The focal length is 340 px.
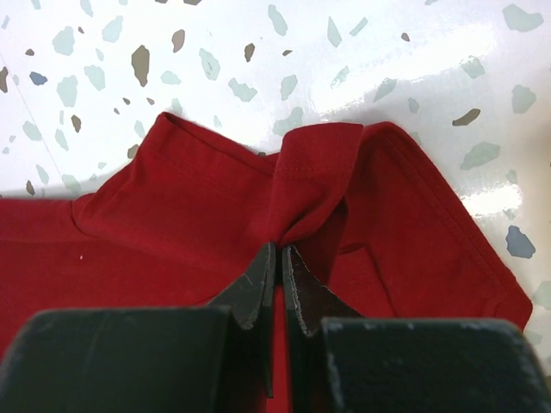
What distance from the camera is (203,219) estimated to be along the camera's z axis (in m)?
0.231

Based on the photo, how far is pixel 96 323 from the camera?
0.033 metres

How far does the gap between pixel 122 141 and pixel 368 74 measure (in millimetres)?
175

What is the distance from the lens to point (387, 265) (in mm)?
212

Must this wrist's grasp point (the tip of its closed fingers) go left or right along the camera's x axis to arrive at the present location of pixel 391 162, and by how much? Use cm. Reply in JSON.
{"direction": "right", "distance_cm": 6.3}

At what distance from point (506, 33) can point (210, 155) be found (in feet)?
0.580

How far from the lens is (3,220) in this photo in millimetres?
277

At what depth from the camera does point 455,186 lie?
191 millimetres

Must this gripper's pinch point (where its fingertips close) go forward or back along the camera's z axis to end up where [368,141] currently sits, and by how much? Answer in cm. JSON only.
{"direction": "forward", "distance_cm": 4.1}

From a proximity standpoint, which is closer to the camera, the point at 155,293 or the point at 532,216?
the point at 532,216

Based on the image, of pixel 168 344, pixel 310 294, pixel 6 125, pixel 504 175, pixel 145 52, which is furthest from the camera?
pixel 6 125

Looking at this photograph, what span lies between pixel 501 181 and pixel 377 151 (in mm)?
69

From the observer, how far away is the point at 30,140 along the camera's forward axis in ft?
0.882

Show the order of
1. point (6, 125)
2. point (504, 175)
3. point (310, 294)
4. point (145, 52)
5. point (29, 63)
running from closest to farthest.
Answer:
point (310, 294) < point (504, 175) < point (145, 52) < point (29, 63) < point (6, 125)

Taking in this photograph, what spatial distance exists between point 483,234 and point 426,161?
5.4cm

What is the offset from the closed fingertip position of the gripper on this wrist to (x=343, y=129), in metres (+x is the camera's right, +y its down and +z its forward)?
(0.033, -0.061, 0.028)

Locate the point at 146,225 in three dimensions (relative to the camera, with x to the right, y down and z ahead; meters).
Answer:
(-0.095, 0.010, 0.236)

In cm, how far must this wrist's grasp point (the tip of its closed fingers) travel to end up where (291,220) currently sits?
1.5

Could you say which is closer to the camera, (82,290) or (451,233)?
(451,233)

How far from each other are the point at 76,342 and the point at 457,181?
7.89 inches

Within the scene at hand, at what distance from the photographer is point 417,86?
0.182 m

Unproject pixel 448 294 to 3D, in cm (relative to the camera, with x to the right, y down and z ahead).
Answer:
(10.1, 5.0, 20.5)

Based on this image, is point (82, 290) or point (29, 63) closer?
point (29, 63)

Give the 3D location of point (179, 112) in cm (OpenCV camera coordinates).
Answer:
(-6.9, -6.7, 22.5)

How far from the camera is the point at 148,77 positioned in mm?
224

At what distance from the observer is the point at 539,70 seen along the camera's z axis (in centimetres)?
16.5

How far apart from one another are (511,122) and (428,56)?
0.056 meters
